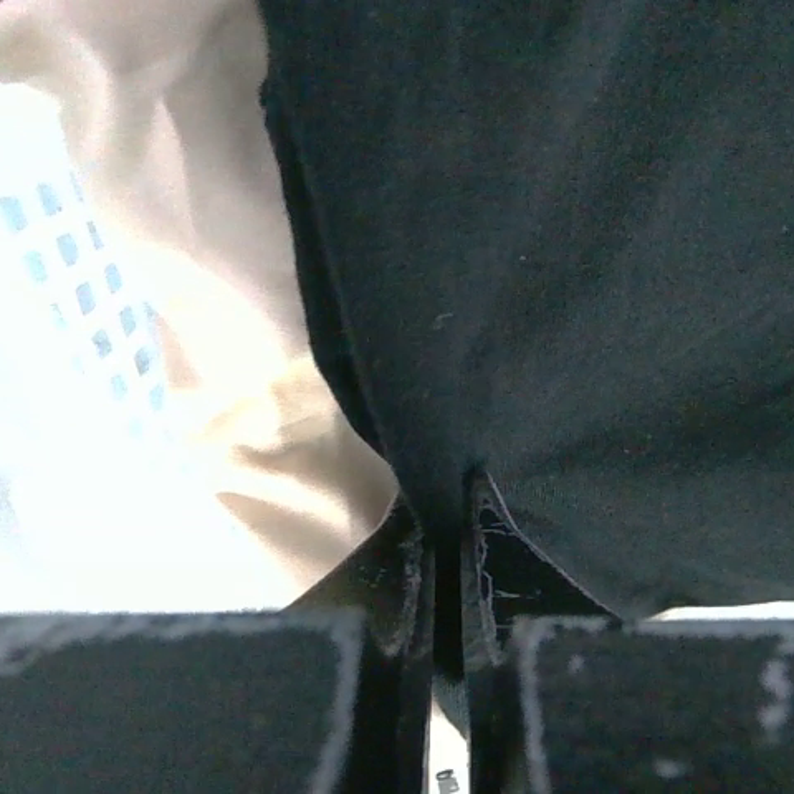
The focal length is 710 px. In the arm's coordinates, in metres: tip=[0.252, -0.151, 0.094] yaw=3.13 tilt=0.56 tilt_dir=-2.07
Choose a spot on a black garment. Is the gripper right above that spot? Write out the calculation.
Black garment: at (730, 268)
Going straight down, the gripper lands at: (426, 437)
Gap right in the image ≈ 0.084 m
Gap up in the image ≈ 0.034 m
Image right, in the arm's axes = (cos(yaw), sin(yaw)) = (cos(3.13), sin(3.13)) = (-1.000, 0.012)
Image up, in the arm's axes = (-sin(yaw), cos(yaw)) = (-0.012, -1.000)
Move = gap right × image right + gap up × image up = 0.084 × (-1.000, 0.012) + 0.034 × (-0.012, -1.000) = (-0.084, -0.033) m
New position = tip + move = (0.252, -0.151) + (-0.084, -0.033) = (0.168, -0.184) m
Length of the move = √((-0.084)² + (-0.033)²) = 0.090 m
Lined up (within 0.02 m)? 0.090 ≥ 0.02, so no
